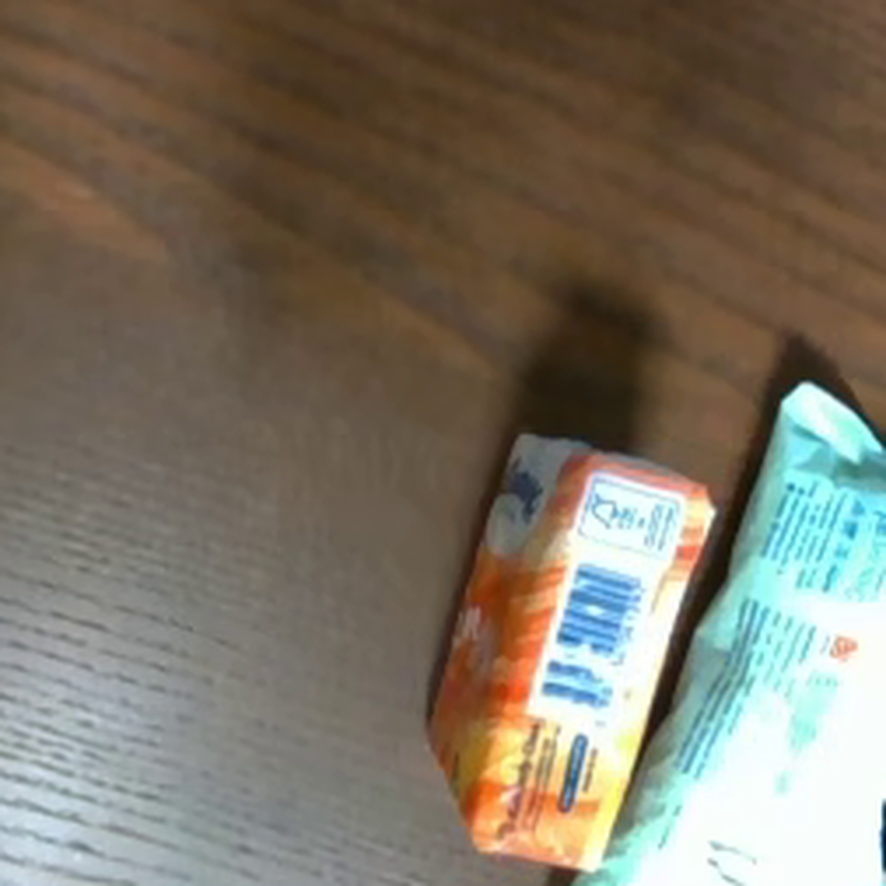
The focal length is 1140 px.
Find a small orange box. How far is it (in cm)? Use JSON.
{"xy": [593, 534], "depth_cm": 20.3}
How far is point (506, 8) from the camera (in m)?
0.252
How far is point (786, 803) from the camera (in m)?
0.236
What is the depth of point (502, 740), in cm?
20.5
